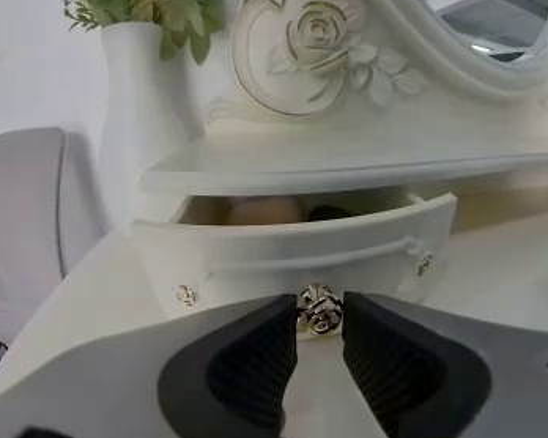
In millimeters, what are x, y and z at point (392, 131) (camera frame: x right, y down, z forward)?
(132, -96, 230)

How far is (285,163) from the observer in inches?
5.43

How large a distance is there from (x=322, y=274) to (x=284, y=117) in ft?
0.56

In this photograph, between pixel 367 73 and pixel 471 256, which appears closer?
pixel 471 256

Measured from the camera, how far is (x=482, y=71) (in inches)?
6.79

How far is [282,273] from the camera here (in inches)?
4.54

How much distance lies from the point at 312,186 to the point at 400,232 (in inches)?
2.04

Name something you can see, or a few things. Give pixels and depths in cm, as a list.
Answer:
- drawer (292, 240): 10.9 cm

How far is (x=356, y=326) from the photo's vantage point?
9.6 centimetres

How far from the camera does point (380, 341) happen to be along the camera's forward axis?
0.258 ft

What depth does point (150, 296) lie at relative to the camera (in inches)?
7.61

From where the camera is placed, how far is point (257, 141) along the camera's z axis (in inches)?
8.44

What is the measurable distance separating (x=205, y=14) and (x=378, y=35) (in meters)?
0.18

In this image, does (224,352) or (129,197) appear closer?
(224,352)

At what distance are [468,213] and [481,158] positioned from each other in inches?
5.38

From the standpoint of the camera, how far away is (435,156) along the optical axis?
0.13 meters

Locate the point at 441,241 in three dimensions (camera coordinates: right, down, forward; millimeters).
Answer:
(96, 17, 118)

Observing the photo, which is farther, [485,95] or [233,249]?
[485,95]
